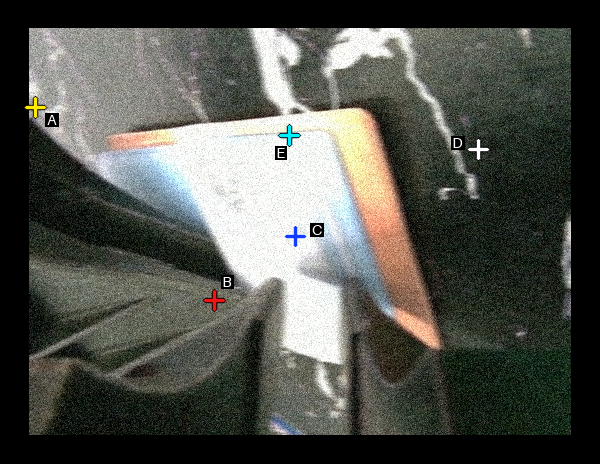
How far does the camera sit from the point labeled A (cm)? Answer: 29 centimeters
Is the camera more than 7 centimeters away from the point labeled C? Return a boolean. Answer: True
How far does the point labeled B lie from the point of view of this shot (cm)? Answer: 17 centimeters
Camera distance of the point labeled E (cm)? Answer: 13 centimeters
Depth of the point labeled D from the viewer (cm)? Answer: 10 centimeters
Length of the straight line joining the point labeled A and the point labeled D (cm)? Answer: 28 centimeters
